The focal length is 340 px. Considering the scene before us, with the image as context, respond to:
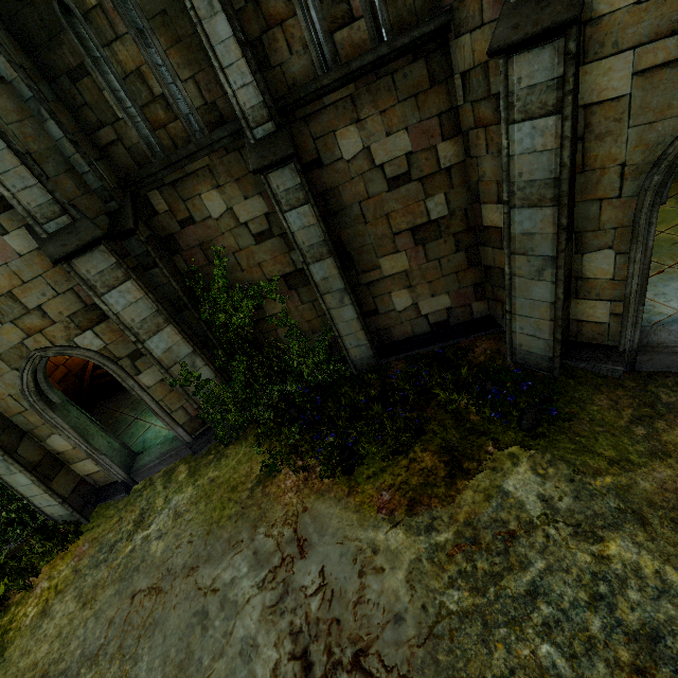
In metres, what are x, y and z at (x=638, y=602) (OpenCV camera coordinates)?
(3.46, 3.04, 3.92)

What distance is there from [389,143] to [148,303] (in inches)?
229

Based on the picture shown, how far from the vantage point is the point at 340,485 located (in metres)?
6.41

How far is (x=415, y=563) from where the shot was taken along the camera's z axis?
498cm

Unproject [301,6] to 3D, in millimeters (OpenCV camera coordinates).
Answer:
(-598, -5285, 5395)

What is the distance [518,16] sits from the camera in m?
4.16

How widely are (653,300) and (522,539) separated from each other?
19.1ft

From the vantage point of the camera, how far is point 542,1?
395 centimetres

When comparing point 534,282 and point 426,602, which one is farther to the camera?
point 534,282

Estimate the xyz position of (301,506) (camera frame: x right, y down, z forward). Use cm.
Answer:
(-71, 317, 639)

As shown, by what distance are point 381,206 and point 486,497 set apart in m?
5.65

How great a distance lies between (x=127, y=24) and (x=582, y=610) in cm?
1061

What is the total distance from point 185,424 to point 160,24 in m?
8.08

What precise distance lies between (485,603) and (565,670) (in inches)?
35.5

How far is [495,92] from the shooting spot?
17.4 ft

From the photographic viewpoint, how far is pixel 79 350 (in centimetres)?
711

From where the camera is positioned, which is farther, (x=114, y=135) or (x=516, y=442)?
(x=114, y=135)

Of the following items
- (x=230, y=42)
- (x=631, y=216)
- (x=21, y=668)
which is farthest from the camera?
(x=21, y=668)

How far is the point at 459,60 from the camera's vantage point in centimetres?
554

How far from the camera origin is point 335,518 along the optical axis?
19.6ft

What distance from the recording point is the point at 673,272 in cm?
736

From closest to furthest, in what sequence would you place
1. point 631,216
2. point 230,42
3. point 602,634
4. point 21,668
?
point 602,634 → point 631,216 → point 230,42 → point 21,668
